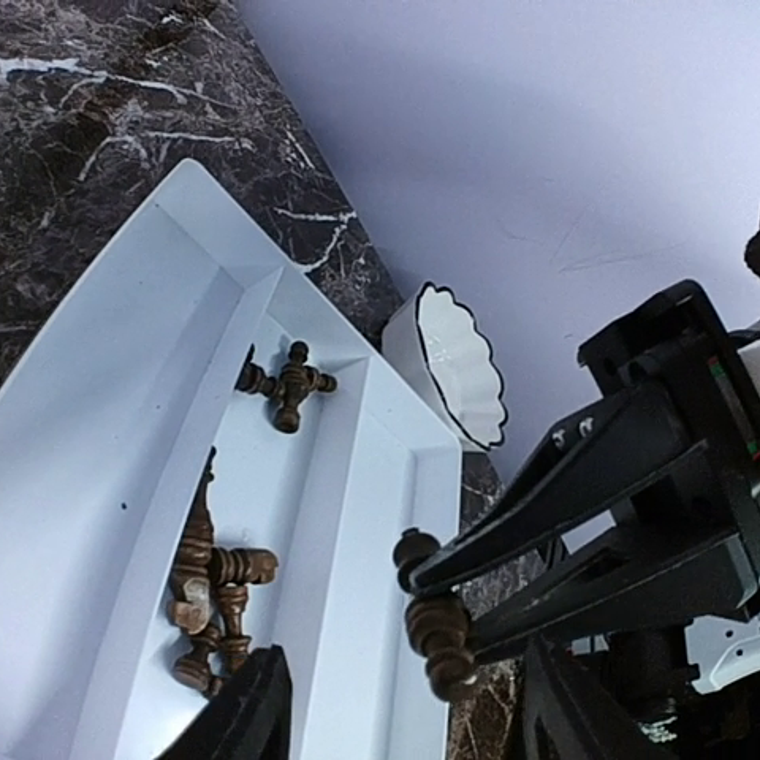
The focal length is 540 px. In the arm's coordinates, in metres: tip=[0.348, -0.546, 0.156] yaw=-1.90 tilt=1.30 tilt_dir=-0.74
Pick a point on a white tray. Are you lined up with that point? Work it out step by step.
White tray: at (40, 645)
Going straight down, the gripper lands at: (94, 671)
Error right in the picture ≈ -0.022 m
Error up in the picture ≈ 0.003 m
Picture right, in the arm's axes = (cos(yaw), sin(yaw)) = (cos(-1.90), sin(-1.90)) = (-0.323, -0.946)
Picture up, in the arm's axes = (-sin(yaw), cos(yaw)) = (0.946, -0.323)
Move = error right × picture right + error up × picture up = -0.022 × (-0.323, -0.946) + 0.003 × (0.946, -0.323) = (0.010, 0.020) m
Target = tip + move = (0.348, -0.546) + (0.010, 0.020) = (0.358, -0.526) m
Length of the move = √(0.010² + 0.020²) = 0.022 m
Lined up (within 0.02 m)? 0.022 ≥ 0.02, so no
